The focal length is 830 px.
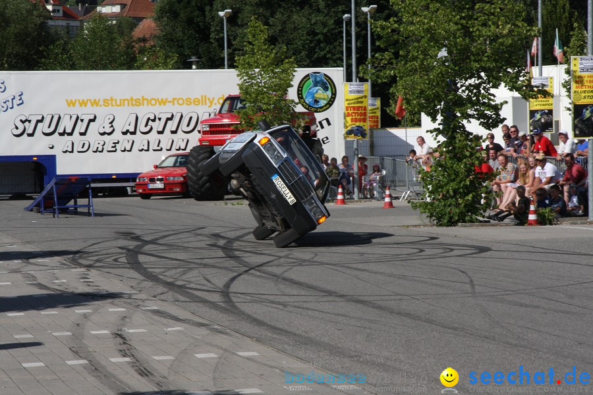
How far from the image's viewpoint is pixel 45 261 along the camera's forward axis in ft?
45.4

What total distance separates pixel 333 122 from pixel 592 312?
75.7ft

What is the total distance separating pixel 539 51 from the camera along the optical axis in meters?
41.1

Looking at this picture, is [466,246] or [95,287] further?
[466,246]

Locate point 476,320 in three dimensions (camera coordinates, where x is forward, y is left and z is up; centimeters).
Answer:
(879, -191, -131)

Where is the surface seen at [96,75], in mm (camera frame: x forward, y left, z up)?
(30516, 7343, 4488)

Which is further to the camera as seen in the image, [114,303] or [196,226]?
[196,226]

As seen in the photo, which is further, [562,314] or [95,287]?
[95,287]

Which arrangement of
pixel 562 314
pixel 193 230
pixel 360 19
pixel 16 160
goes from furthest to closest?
pixel 360 19
pixel 16 160
pixel 193 230
pixel 562 314

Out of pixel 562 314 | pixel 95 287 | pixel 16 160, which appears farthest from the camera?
pixel 16 160

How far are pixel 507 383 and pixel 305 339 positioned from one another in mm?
2269

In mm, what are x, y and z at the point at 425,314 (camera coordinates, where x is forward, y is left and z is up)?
(9180, -1430, -1292)

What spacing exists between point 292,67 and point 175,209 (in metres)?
7.77

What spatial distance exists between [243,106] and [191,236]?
12919mm

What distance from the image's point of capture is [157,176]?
29328 millimetres

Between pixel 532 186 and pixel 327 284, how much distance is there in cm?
1014

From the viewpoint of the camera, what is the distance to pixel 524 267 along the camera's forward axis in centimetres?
1241

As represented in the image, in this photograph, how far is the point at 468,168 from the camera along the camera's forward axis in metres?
18.6

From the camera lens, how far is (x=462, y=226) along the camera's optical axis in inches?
735

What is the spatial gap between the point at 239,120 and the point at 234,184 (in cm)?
1360

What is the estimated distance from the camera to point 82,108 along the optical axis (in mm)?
30250

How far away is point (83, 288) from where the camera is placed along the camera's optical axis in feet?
36.7

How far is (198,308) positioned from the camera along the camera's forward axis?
386 inches
